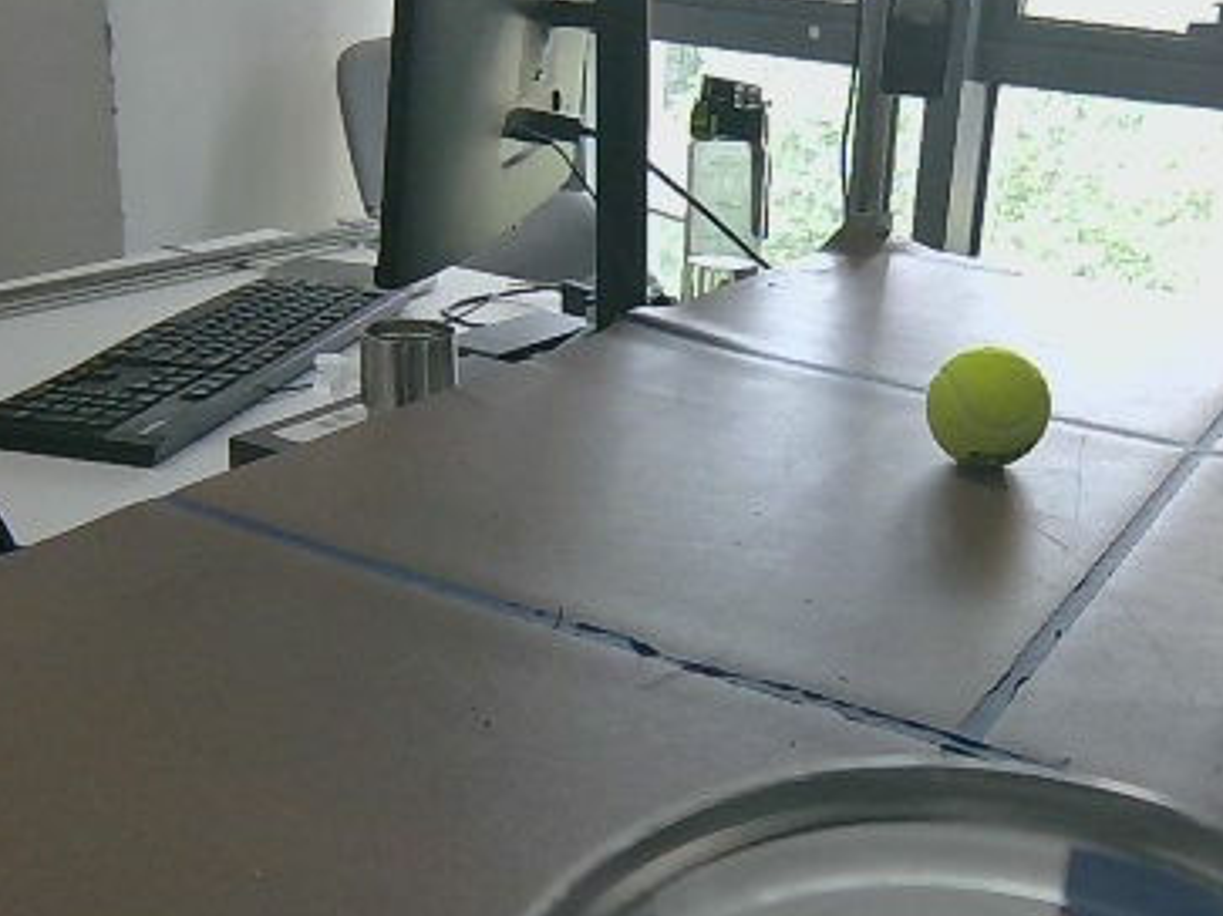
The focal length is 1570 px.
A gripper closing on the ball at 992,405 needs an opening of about 6.5 cm.
